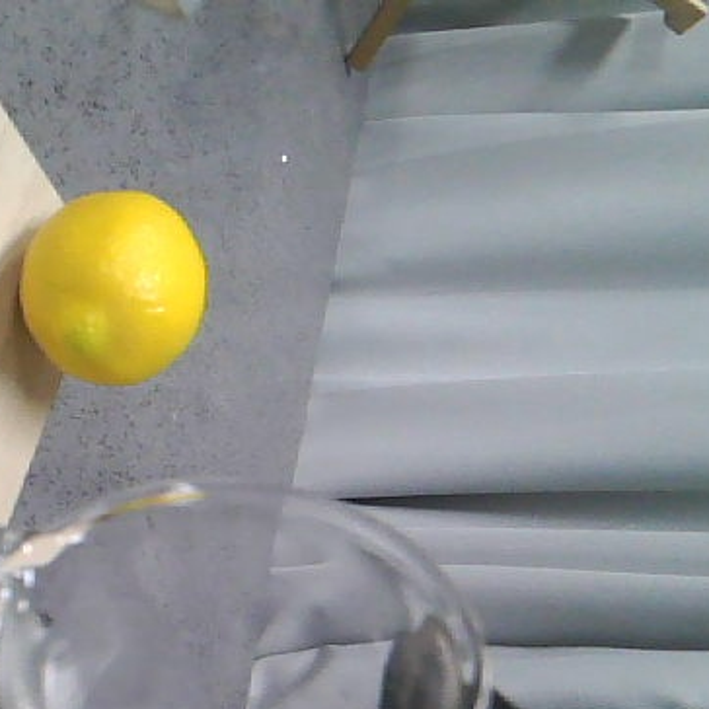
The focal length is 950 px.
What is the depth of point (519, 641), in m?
0.60
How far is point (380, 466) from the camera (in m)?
0.68
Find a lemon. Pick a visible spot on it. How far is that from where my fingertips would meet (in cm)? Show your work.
Where the fingertips would meet: at (232, 705), depth: about 11.7 cm
Lemon: at (113, 273), depth: about 31.2 cm
Ahead = object depth - fingertip depth = 31.2 - 11.7 = 19.5 cm
Right of the fingertips: about -3.8 cm
Down from the fingertips: about -8.8 cm
Straight-line distance = sqrt(ahead^2 + right^2 + down^2) = sqrt(19.5^2 + (-3.8)^2 + (-8.8)^2) = 21.7 cm
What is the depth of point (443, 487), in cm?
66.7
